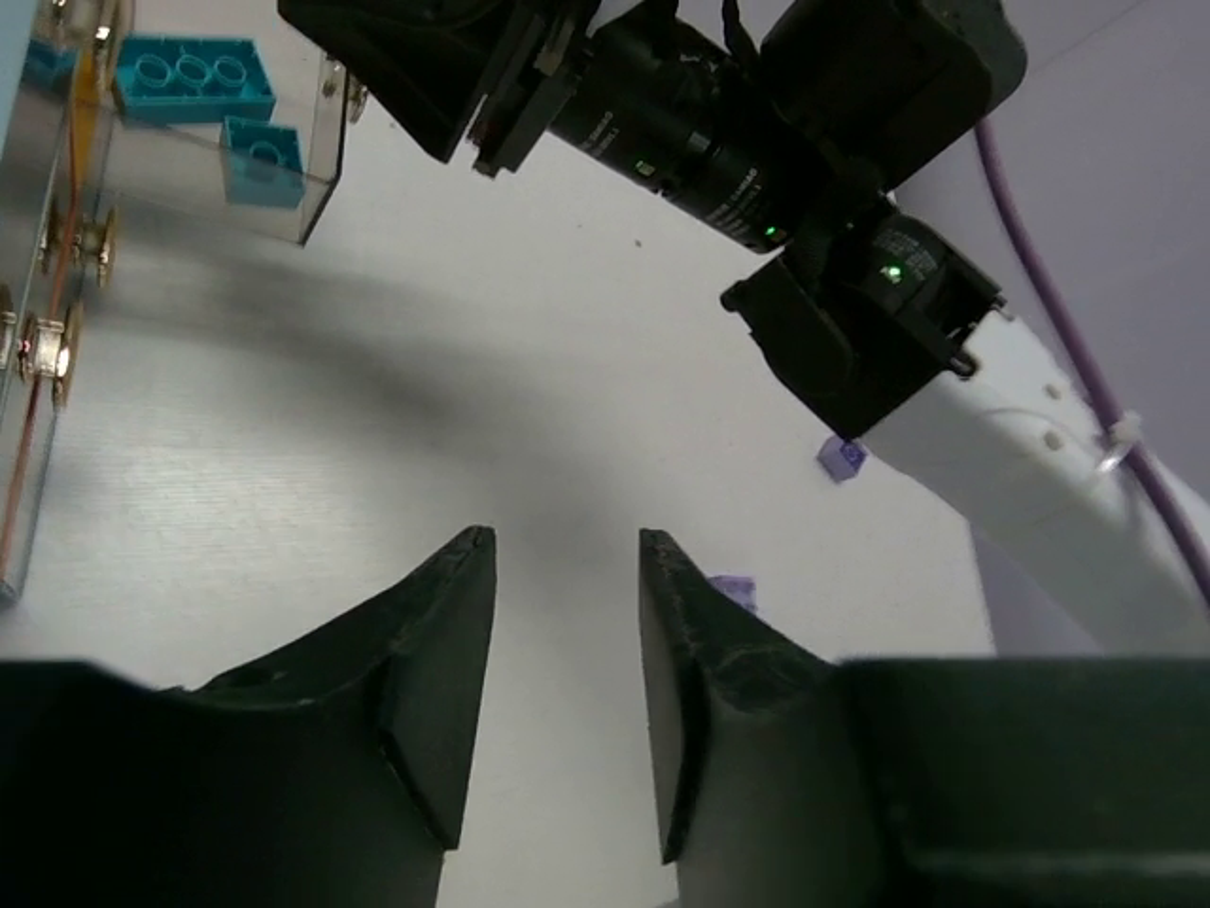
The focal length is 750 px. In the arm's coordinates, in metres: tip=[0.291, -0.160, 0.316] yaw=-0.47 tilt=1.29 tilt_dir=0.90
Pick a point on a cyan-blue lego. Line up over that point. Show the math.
Cyan-blue lego: pixel (182, 80)
Where the gripper would land: (252, 650)
Error right in the image ≈ -0.087 m
Error up in the image ≈ 0.232 m
Image right, in the arm's axes = (cos(yaw), sin(yaw)) = (cos(-0.47), sin(-0.47)) = (0.892, -0.453)
Image up, in the arm's axes = (-sin(yaw), cos(yaw)) = (0.453, 0.892)
Move = error right × image right + error up × image up = -0.087 × (0.892, -0.453) + 0.232 × (0.453, 0.892) = (0.027, 0.246) m
New position = tip + move = (0.291, -0.160) + (0.027, 0.246) = (0.318, 0.086) m
Distance to move = √(0.027² + 0.246²) = 0.247 m
Lined up before moving (within 0.02 m)? 0.247 ≥ 0.02, so no
